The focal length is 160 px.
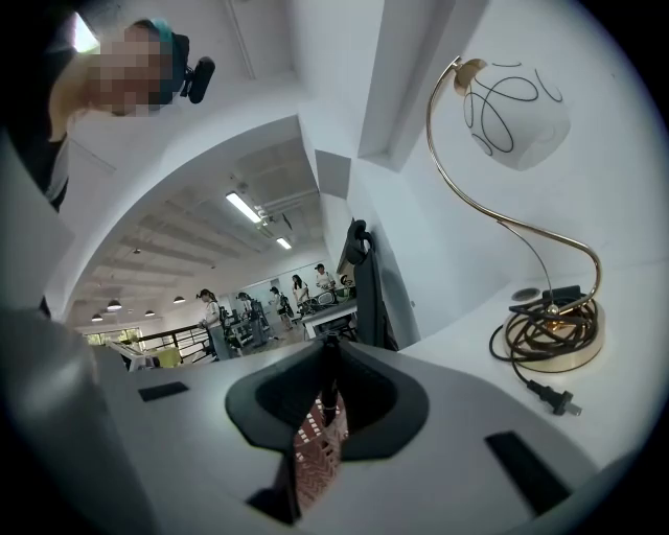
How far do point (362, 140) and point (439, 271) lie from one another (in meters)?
0.681

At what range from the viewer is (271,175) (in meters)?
2.596

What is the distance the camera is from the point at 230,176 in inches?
90.67

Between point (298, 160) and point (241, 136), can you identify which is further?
point (298, 160)

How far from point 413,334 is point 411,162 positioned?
2.533ft

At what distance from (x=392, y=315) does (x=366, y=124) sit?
95.8 cm

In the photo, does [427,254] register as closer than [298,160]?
Yes

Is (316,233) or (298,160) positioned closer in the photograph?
(298,160)

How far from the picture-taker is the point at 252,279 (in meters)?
4.534

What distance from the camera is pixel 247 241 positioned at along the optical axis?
4.456 meters

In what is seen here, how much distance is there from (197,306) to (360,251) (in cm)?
617.0

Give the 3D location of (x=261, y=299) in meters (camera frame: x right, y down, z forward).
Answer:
(-2.189, 1.058, 4.438)

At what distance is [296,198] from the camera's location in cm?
307.3

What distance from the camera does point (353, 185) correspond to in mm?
842

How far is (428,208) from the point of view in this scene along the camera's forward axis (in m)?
0.599

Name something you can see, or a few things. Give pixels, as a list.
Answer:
- dark pen (331, 377)

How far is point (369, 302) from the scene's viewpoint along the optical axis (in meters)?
0.618

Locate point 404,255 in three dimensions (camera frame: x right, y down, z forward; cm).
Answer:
(29.4, -3.7, 63.8)
